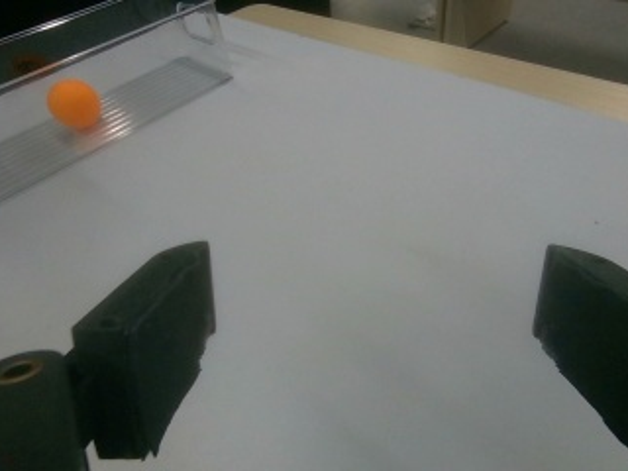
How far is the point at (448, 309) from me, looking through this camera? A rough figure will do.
221 millimetres
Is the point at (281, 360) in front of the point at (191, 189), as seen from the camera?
Yes
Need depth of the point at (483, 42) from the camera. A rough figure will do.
1847 millimetres
